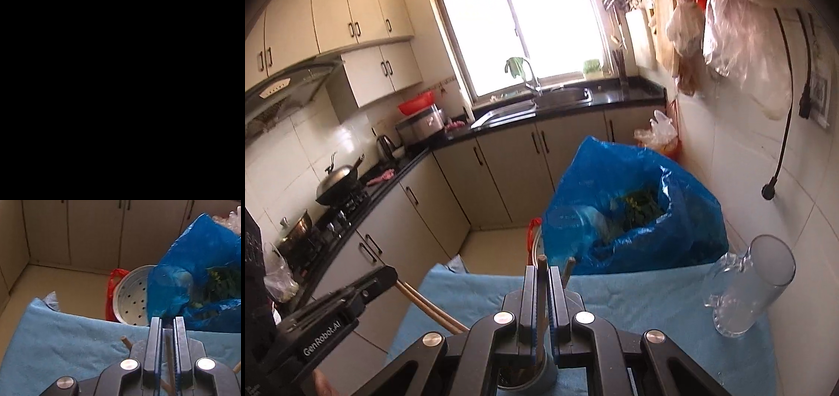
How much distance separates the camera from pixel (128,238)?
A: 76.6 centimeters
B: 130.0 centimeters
B
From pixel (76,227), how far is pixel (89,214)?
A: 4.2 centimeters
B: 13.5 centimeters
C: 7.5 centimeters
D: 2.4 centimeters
B
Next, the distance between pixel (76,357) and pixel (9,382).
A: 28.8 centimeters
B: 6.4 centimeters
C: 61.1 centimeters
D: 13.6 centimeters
D
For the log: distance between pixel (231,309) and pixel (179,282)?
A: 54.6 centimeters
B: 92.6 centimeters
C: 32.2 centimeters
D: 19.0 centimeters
D
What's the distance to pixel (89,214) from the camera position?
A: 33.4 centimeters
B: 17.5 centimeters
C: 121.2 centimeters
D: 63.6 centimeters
C
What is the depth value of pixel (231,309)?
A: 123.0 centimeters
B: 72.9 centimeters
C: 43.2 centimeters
C
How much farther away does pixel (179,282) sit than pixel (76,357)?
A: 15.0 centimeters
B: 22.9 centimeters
B
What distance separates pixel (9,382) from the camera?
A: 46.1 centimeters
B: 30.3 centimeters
B
